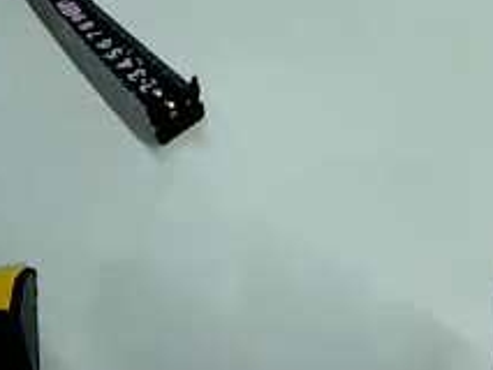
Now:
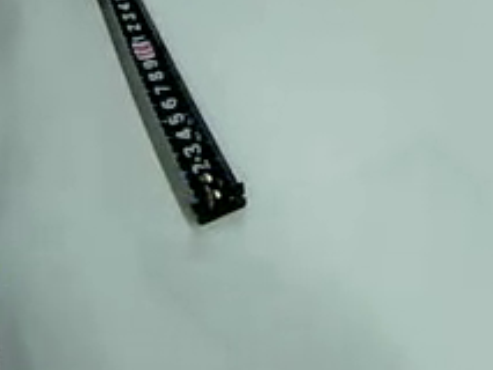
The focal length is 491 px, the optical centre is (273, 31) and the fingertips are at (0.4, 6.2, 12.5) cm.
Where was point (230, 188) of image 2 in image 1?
[184, 93]
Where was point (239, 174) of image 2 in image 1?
[189, 78]
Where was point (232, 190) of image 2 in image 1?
[186, 95]
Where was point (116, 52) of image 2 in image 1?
[42, 20]
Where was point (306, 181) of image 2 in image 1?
[254, 110]
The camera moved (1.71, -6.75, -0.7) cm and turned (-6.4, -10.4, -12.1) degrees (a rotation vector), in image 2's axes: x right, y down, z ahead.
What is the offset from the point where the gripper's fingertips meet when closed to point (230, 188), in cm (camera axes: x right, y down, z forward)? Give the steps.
In image 1: (184, 93)
Lens distortion: small
Without the rotation = (184, 93) rotated by (6.4, 10.4, 12.1) degrees = (269, 27)
Shift in y = 27 - 188 = -161 px
Pixels from centre = 27 - 31 = -4 px
Depth = (focal length * move down - pixels from centre * move ahead) / shift = (491 * (-6.75) - (-4) * (-0.7)) / (-161) = (-3314.25 - 2.8) / (-161) = -3317.05 / (-161) = 20.6 cm
Right of the camera: about -1.9 cm
Down from the camera: about 6.9 cm
Offset = (right, down, depth) - fingertips = (-1.9, 6.9, 20.6) - (0.4, 6.2, 12.5) = (-2.3, 0.7, 8.1) cm
If I closed now, would that point be between the fingertips? no
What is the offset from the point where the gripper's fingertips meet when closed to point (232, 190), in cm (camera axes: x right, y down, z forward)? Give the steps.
In image 1: (186, 95)
Lens distortion: small
Without the rotation = (186, 95) rotated by (6.4, 10.4, 12.1) degrees = (270, 30)
Shift in y = 30 - 190 = -160 px
Pixels from centre = 30 - 31 = -1 px
Depth = (focal length * move down - pixels from centre * move ahead) / shift = (491 * (-6.75) - (-1) * (-0.7)) / (-160) = (-3314.25 - 0.7) / (-160) = -3314.95 / (-160) = 20.7 cm
Right of the camera: about -1.8 cm
Down from the camera: about 7.0 cm
Offset = (right, down, depth) - fingertips = (-1.8, 7.0, 20.7) - (0.4, 6.2, 12.5) = (-2.2, 0.8, 8.2) cm
If I closed now, would that point be between the fingertips? no
